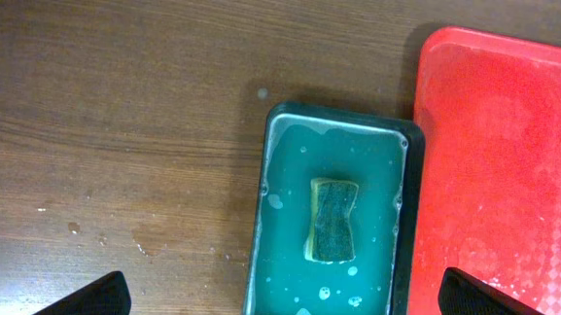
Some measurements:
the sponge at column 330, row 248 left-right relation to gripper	right
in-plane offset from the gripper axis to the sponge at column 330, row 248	right 4.9 centimetres and down 16.5 centimetres
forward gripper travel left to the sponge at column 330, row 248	22.1 centimetres
